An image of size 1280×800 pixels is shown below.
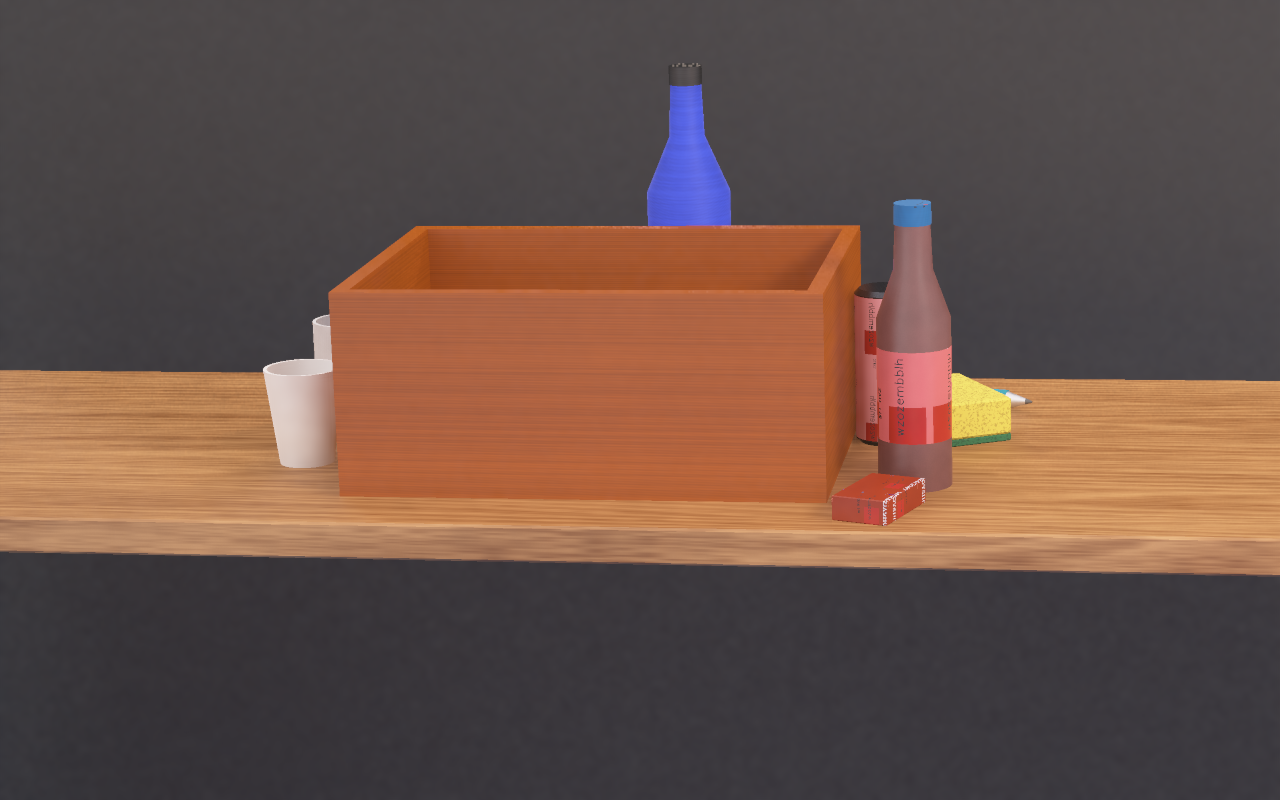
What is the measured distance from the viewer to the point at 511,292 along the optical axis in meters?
2.445

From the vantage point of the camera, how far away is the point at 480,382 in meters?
2.464

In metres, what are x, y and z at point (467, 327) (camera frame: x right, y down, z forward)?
(-0.138, -0.058, 2.455)

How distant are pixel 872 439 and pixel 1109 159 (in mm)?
564

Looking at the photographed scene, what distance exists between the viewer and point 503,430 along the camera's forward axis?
8.105 feet

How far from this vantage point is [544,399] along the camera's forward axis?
8.066 ft

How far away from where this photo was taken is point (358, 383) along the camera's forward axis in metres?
2.482

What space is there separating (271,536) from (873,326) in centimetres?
53.9

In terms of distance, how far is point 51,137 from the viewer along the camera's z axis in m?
3.211

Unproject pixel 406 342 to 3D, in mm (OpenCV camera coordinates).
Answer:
(-188, -46, 2467)

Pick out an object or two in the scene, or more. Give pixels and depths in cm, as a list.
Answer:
- box [878, 499]: 236.9 cm
- bottle [914, 358]: 243.5 cm

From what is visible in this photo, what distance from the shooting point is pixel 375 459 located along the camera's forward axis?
249.5 centimetres

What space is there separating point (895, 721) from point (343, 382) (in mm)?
945

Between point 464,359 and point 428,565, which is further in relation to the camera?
point 428,565

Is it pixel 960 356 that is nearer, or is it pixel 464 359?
pixel 464 359

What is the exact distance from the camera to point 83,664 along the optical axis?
3.346 metres

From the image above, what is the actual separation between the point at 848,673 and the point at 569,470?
81.1cm

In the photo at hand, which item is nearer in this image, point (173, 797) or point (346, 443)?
point (346, 443)
